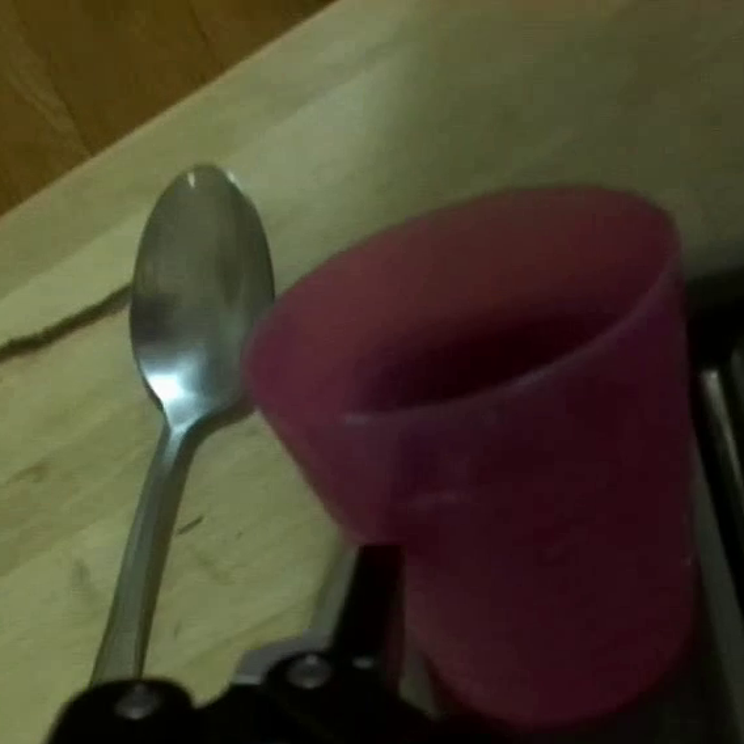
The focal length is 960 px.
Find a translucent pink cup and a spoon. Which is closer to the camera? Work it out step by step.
Translucent pink cup: at (466, 358), depth: about 19.2 cm
Spoon: at (204, 260), depth: about 24.6 cm
Compare the depths: 19.2 < 24.6
Answer: translucent pink cup
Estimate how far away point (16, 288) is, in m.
0.272
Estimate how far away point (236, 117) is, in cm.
26.2
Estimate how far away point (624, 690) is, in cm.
17.8
